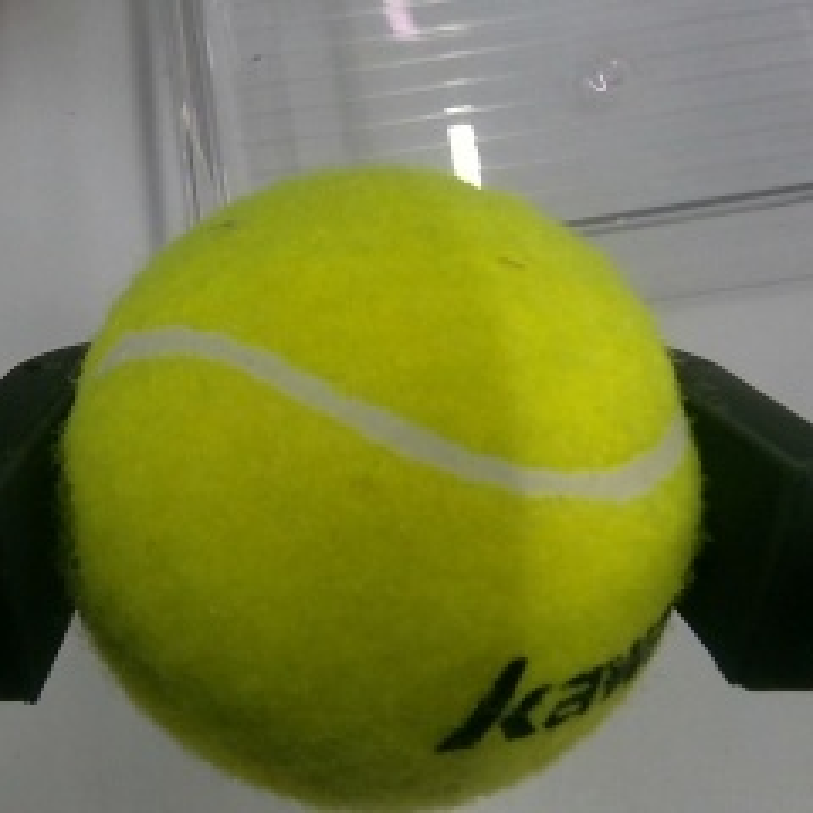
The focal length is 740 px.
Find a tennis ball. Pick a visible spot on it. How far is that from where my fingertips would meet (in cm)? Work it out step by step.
Where the fingertips would meet: at (361, 462), depth ≈ 11.2 cm
Tennis ball: at (381, 479), depth ≈ 6.5 cm
Ahead = object depth - fingertip depth = 6.5 - 11.2 = -4.7 cm
Right of the fingertips ≈ -0.2 cm
Down from the fingertips ≈ -0.2 cm
Straight-line distance = sqrt(ahead^2 + right^2 + down^2) = sqrt((-4.7)^2 + (-0.2)^2 + (-0.2)^2) = 4.7 cm
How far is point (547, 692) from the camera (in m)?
0.07
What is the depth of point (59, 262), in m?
0.23
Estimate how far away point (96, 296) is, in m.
0.23
